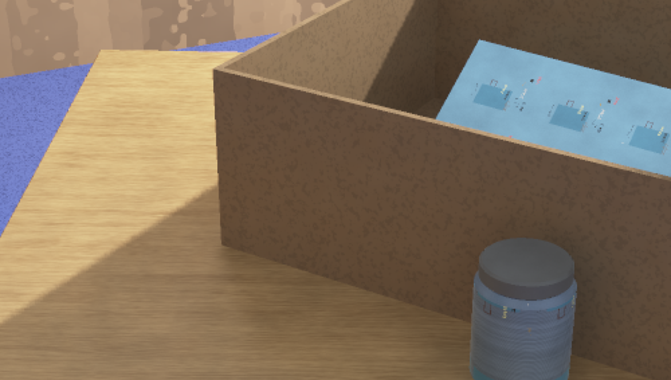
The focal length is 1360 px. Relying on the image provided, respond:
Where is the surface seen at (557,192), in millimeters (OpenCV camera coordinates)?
(167, 2, 1019)

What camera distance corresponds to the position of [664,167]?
1.18 m

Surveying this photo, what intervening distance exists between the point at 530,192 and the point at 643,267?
0.10m

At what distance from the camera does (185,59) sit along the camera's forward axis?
163.6cm

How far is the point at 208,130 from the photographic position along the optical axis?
1.45m

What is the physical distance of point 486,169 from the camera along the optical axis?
1046mm

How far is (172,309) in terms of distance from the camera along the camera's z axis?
113.4cm

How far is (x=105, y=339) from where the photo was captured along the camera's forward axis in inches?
43.12

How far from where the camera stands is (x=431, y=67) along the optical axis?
59.09 inches

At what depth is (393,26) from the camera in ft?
4.60

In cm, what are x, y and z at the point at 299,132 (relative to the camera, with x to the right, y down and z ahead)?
(-2.9, -4.8, 113.1)

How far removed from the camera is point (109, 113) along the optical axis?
149.5 centimetres

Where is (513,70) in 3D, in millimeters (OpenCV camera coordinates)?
(166, -112, 1267)

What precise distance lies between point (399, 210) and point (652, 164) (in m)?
0.24
